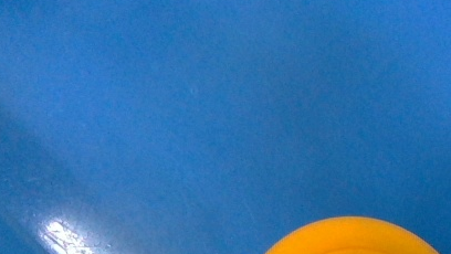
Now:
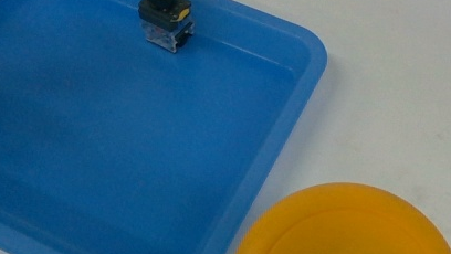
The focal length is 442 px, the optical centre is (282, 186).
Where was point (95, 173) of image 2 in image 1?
[176, 145]
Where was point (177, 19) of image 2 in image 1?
out of view
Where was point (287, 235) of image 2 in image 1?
moved
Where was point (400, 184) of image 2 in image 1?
out of view
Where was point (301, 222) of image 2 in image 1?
moved
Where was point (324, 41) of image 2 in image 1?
out of view
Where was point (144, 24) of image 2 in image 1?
out of view
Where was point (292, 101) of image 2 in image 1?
out of view
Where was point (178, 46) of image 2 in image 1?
out of view
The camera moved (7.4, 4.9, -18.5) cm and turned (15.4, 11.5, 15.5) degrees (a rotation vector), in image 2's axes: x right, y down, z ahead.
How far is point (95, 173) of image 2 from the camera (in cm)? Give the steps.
Same point in image 1: (176, 145)
Lens distortion: small
Without the rotation = (176, 145) rotated by (-15.4, -11.5, -15.5) degrees = (82, 311)
Parallax in y = 311 − 173 = 138 px
Pixels from centre = 311 − 186 = 125 px
Depth = (focal length × move down − pixels from centre × move ahead) / parallax = (442 × 4.9 − 125 × (-18.5)) / 138 = (2165.8 − (-2312.5)) / 138 = 4478.3 / 138 = 32.5 cm
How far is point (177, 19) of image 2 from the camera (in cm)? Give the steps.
Same point in image 1: out of view, so can't triangulate
Depth by eye ≈ 35.3 cm
